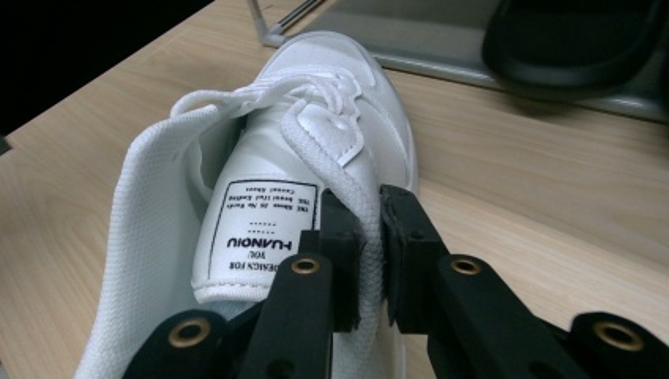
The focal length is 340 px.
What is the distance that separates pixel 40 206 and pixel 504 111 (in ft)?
1.174

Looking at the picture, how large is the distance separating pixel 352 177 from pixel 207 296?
5.2 cm

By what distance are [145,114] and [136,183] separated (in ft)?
0.906

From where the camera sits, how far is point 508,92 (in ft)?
0.779

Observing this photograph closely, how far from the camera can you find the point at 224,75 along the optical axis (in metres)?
0.339

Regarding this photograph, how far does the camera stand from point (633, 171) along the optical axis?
181mm

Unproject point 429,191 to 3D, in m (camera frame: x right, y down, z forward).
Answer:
(0.056, 0.002, 0.201)

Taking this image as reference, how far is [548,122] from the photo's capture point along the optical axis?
0.701 ft

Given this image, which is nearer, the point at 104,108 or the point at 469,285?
the point at 469,285

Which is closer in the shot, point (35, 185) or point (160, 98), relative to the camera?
point (35, 185)

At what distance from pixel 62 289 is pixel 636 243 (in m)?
0.319

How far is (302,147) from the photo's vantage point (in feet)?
0.322

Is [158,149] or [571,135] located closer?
[158,149]

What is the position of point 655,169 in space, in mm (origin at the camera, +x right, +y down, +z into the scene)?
(169, -10, 179)

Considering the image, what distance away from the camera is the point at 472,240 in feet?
0.579

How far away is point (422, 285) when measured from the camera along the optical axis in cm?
7.5

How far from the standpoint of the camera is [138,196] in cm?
9.1

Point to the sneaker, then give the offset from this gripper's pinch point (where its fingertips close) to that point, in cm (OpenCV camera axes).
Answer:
[261,196], offset (-3.3, -0.4, 0.2)
